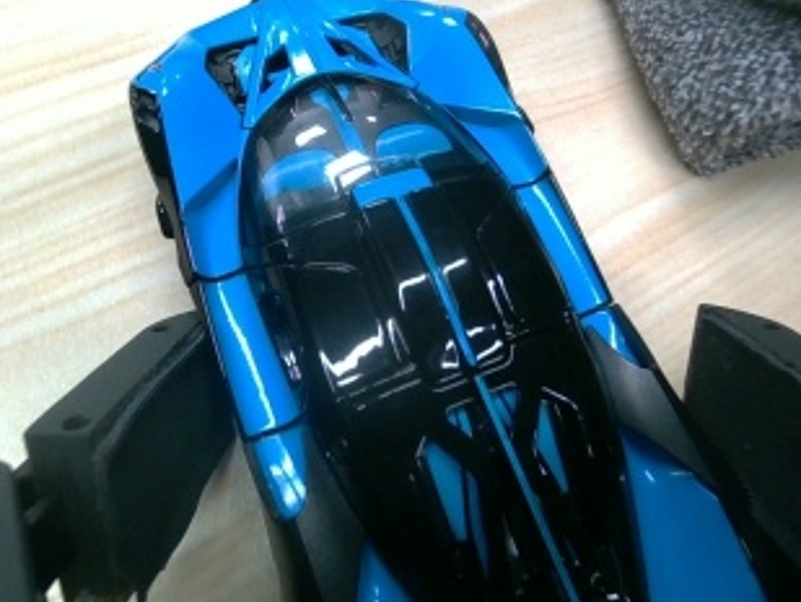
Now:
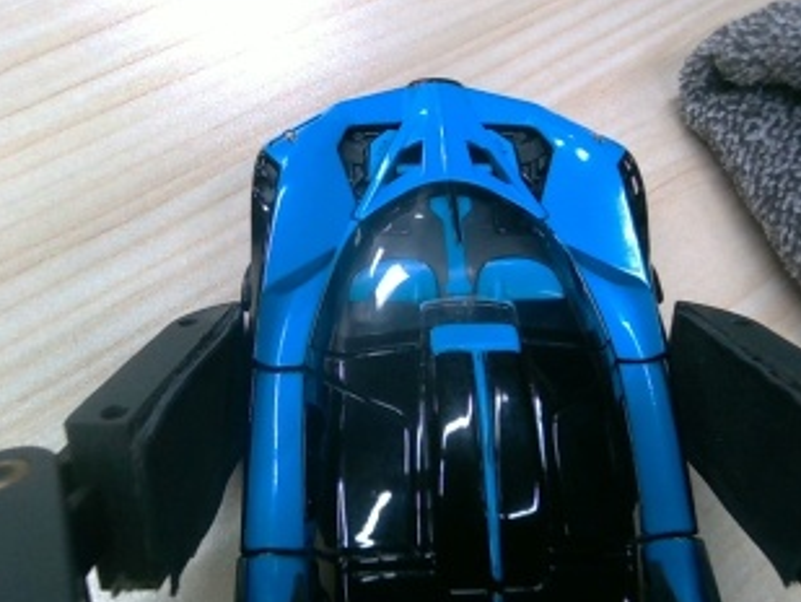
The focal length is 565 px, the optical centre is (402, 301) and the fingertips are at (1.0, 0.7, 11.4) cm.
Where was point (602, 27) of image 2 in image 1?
out of view
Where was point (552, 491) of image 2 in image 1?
[479, 257]
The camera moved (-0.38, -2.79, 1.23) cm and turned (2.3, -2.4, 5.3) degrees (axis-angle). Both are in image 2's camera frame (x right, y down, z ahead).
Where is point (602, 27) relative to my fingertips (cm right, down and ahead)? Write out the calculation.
In image 1: out of view, so can't triangulate
Estimated depth ≈ 14.4 cm
Right of the camera ≈ 5.2 cm
Down from the camera ≈ -7.1 cm
Offset = (right, down, depth) − fingertips = (5.2, -7.1, 14.4) − (1.0, 0.7, 11.4) = (4.2, -7.8, 3.0) cm
If I closed now, would that point be between the fingertips? no
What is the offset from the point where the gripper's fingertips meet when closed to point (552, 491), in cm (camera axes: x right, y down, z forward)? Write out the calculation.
In image 1: (479, 257)
Lens distortion: small
With the camera's turn undone = (479, 257) rotated by (-2.3, 2.4, -5.3) degrees = (500, 271)
Disparity in y = 271 − 491 = -220 px
Pixels from centre = 271 − 301 = -30 px
Depth = (focal length × move down − pixels from centre × move ahead) / disparity = (565 × (-2.79) − (-30) × 1.23) / (-220) = (-1576.35 − (-36.9)) / (-220) = -1539.45 / (-220) = 7.0 cm
Right of the camera = (x − centre x) × depth / focal length = (552 − 402) × 7.0 / 565 = 1.9 cm
Down from the camera = (y − centre y) × depth / focal length = (491 − 301) × 7.0 / 565 = 2.4 cm
Offset = (right, down, depth) − fingertips = (1.9, 2.4, 7.0) − (1.0, 0.7, 11.4) = (0.9, 1.7, -4.4) cm
If I closed now, would that point be between the fingertips? maybe
